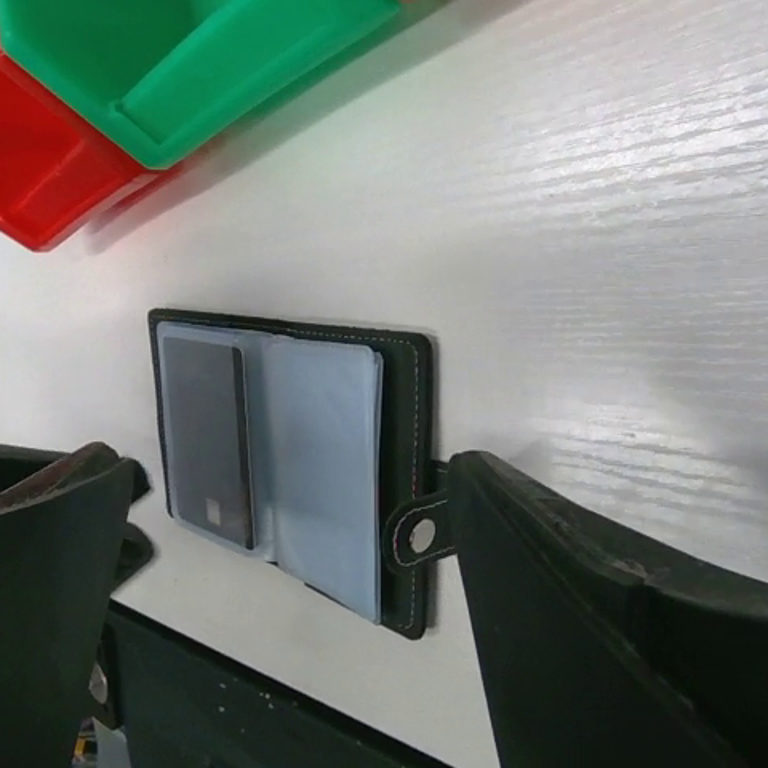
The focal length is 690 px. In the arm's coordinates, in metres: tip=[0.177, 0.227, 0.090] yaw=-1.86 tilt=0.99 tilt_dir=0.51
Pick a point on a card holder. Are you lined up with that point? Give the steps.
Card holder: pixel (333, 407)
Where the gripper would land, going straight down: (495, 398)
Offset right in the image ≈ -0.056 m
Offset up in the image ≈ -0.012 m
Image right, in the arm's axes = (cos(yaw), sin(yaw)) = (cos(-1.86), sin(-1.86)) = (-0.285, -0.958)
Image up, in the arm's axes = (-sin(yaw), cos(yaw)) = (0.958, -0.285)
Move = offset right · image right + offset up · image up = -0.056 · (-0.285, -0.958) + (-0.012) · (0.958, -0.285) = (0.004, 0.057) m
Goal = tip + move = (0.177, 0.227) + (0.004, 0.057) = (0.181, 0.284) m
Distance to move = √(0.004² + 0.057²) = 0.057 m
Lined up (within 0.02 m)? 0.057 ≥ 0.02, so no
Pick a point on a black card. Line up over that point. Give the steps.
Black card: pixel (200, 367)
Where the gripper would land, going straight down: (495, 398)
Offset right in the image ≈ -0.130 m
Offset up in the image ≈ -0.012 m (measured parallel to the ground, though from here the point appears above the landing spot)
Image right, in the arm's axes = (cos(yaw), sin(yaw)) = (cos(-1.86), sin(-1.86)) = (-0.285, -0.958)
Image up, in the arm's axes = (-sin(yaw), cos(yaw)) = (0.958, -0.285)
Move = offset right · image right + offset up · image up = -0.130 · (-0.285, -0.958) + (-0.012) · (0.958, -0.285) = (0.026, 0.128) m
Goal = tip + move = (0.177, 0.227) + (0.026, 0.128) = (0.203, 0.355) m
Distance to move = √(0.026² + 0.128²) = 0.131 m
Lined up already (within 0.02 m)? 0.131 ≥ 0.02, so no
